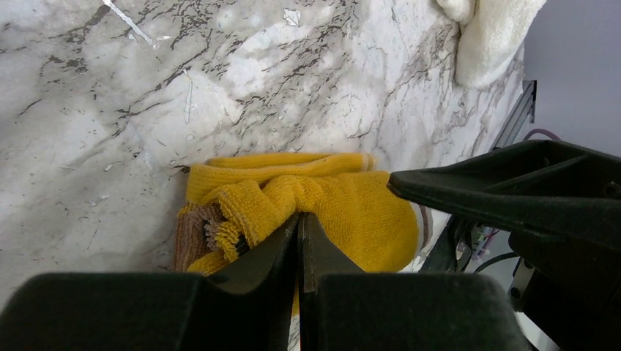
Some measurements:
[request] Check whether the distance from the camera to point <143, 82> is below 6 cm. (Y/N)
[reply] N
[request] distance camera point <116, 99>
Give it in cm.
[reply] ~10.6 cm
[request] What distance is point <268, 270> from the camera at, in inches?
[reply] ~3.2 in
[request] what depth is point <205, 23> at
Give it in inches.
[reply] ~4.9 in
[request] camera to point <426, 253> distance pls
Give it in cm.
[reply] ~34.4 cm
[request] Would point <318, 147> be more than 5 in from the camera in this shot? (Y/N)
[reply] Y
